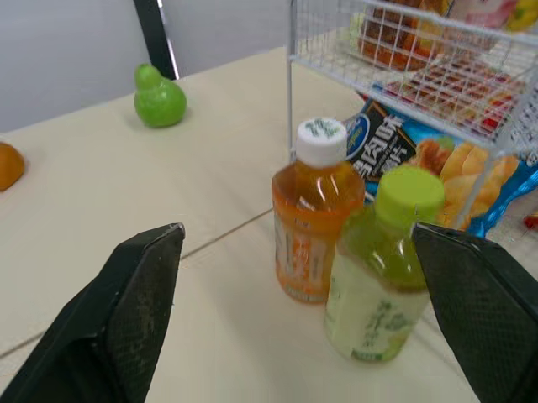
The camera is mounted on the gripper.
Question: Suppose a calibration error shifted a marker from the yellow-capped bottle at (378,294) to the green pear toy. In which direction is the shift, right or left?
Answer: Left

Question: If you slide a card upward over the picture from the bottom, which of the green pear toy or the yellow-capped bottle at (378,294) disappears later?
Answer: The green pear toy

Question: Which word wrongly describes where the yellow-capped bottle at (378,294) is relative to the green pear toy, right or left?
Answer: Left

